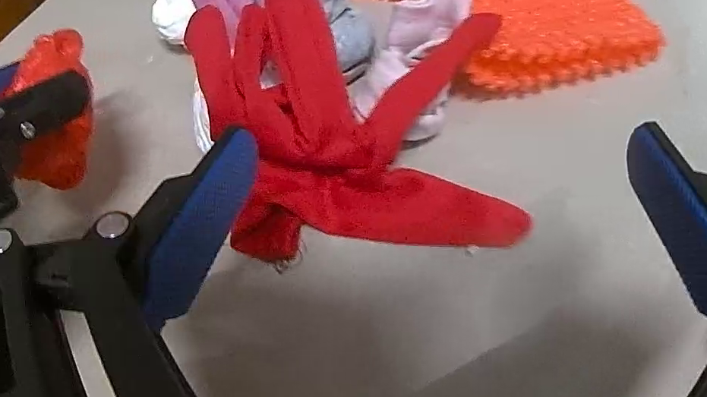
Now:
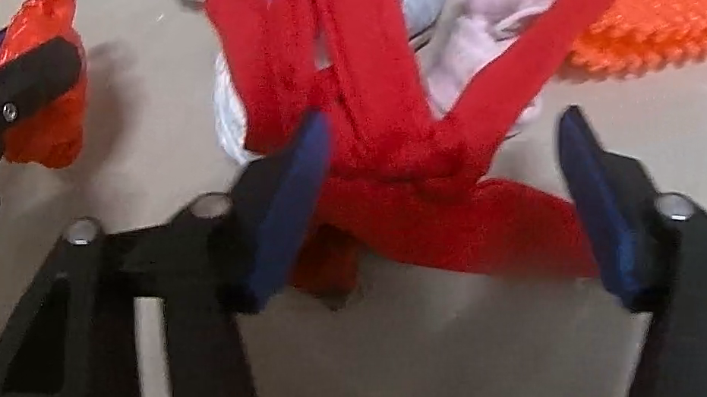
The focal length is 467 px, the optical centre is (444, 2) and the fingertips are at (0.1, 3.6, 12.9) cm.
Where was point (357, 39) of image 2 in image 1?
[300, 65]
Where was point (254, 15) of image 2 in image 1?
[219, 44]
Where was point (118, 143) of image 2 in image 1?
[115, 168]
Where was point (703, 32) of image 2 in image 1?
[584, 53]
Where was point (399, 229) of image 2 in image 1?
[329, 206]
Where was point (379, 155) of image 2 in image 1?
[317, 149]
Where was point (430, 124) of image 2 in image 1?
[353, 127]
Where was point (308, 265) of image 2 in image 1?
[260, 237]
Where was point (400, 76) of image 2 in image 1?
[332, 92]
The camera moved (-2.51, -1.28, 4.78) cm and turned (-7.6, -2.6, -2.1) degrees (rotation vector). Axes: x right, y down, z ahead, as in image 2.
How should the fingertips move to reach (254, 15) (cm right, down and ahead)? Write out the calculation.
Match in image 1: (219, 44)
Lens distortion: too large to triangulate
Depth ≈ 11.9 cm
Right of the camera ≈ -5.2 cm
Down from the camera ≈ 0.3 cm
From the fingertips = (right, down, depth) − fingertips = (-5.2, 0.3, 11.9) − (0.1, 3.6, 12.9) = (-5.3, -3.3, -1.0) cm
Between the fingers? no
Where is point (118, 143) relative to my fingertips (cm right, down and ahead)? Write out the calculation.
Match in image 1: (115, 168)
Lens distortion: too large to triangulate
Depth ≈ 16.2 cm
Right of the camera ≈ -14.4 cm
Down from the camera ≈ 6.2 cm
From the fingertips = (right, down, depth) − fingertips = (-14.4, 6.2, 16.2) − (0.1, 3.6, 12.9) = (-14.5, 2.6, 3.3) cm
Between the fingers? no
